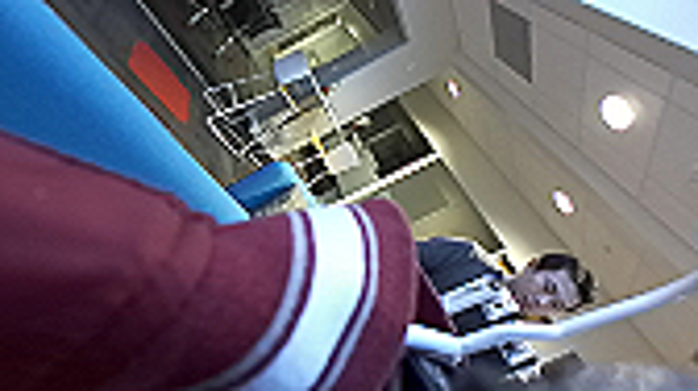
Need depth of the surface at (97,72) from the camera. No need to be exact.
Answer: Approx. 75 centimetres
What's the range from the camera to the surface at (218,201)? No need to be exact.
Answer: Approx. 99 centimetres
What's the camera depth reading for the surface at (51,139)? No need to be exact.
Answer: Approx. 75 centimetres
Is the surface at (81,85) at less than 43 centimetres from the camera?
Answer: No
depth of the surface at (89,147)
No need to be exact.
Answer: Approx. 78 centimetres
